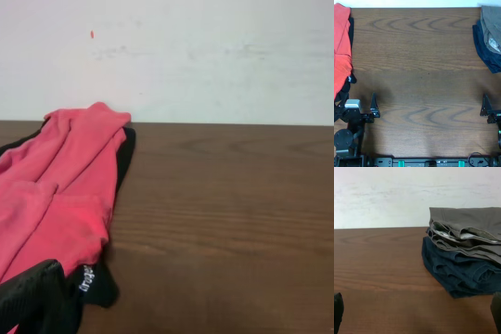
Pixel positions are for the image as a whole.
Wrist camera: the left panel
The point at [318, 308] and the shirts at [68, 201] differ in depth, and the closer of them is the point at [318, 308].
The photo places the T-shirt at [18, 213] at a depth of 0.351m.
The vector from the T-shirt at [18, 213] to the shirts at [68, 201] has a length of 0.051m.
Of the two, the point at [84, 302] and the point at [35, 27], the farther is the point at [35, 27].
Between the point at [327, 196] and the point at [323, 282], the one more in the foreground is the point at [323, 282].
